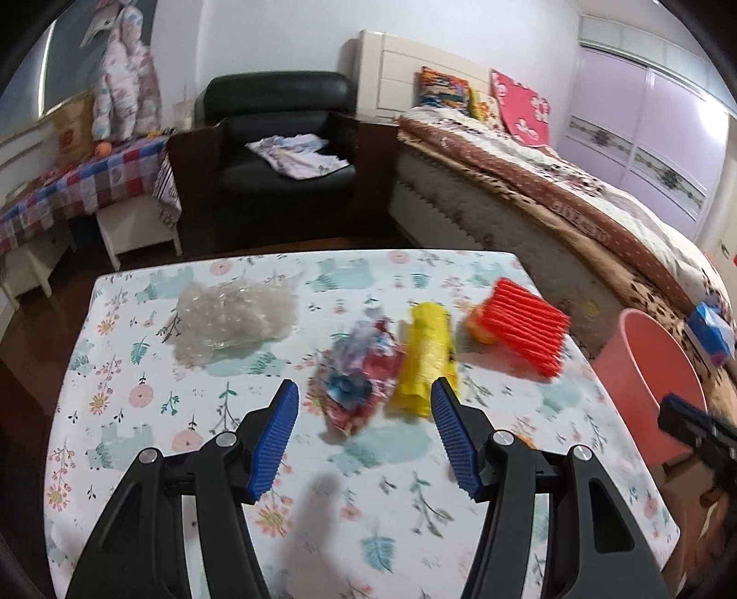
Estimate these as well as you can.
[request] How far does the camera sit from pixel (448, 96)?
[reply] About 131.9 cm.
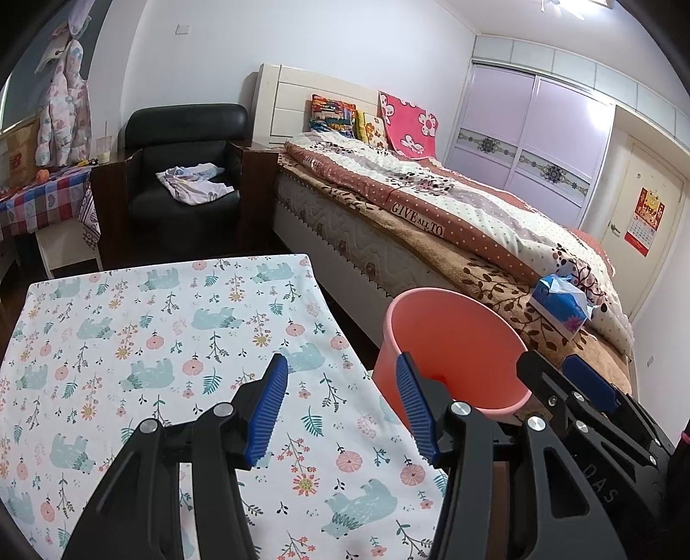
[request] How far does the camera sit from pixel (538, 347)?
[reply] About 41.6 cm.
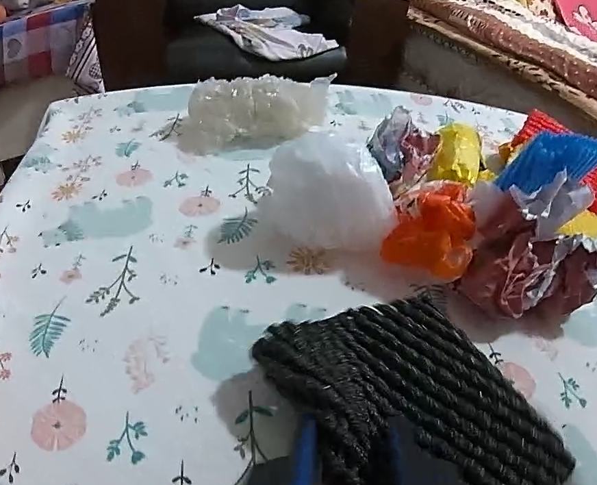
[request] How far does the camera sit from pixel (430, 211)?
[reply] About 18.0 cm.
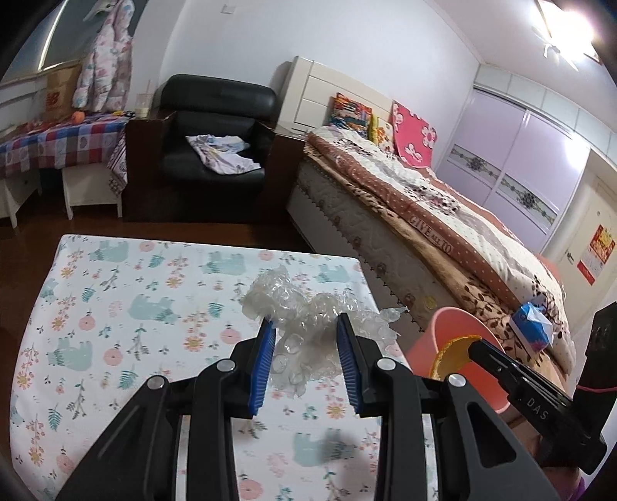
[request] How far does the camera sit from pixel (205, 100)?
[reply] About 115.4 cm.
